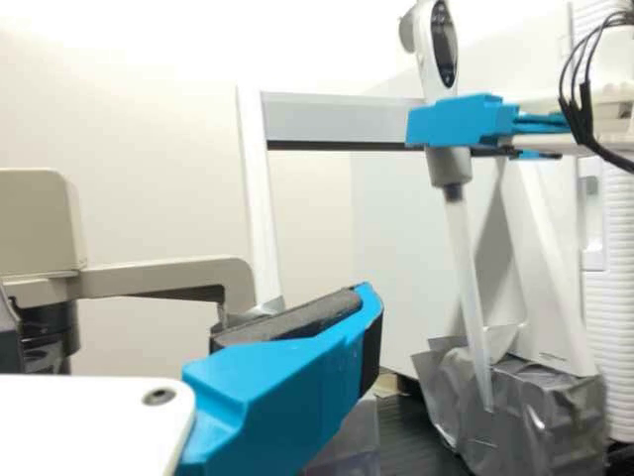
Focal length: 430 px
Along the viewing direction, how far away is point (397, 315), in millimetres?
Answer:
648
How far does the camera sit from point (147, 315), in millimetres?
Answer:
921
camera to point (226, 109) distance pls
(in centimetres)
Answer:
91.3
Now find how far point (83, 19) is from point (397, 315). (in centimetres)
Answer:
81.5
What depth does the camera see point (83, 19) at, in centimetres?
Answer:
84.9
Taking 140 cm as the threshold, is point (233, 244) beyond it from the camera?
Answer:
No.
